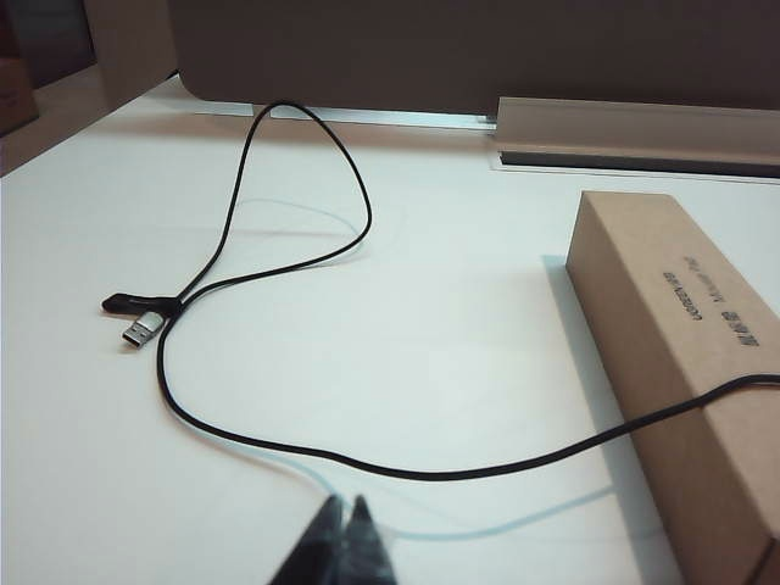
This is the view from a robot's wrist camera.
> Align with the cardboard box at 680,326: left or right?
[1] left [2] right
[2] right
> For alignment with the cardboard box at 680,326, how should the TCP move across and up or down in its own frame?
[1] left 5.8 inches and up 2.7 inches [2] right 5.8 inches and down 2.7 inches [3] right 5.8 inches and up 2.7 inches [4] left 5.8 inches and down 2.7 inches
[2] right 5.8 inches and down 2.7 inches
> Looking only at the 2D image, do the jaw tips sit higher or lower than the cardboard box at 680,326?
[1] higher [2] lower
[2] lower
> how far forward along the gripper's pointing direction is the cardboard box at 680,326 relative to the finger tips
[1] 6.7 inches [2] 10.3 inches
[1] 6.7 inches
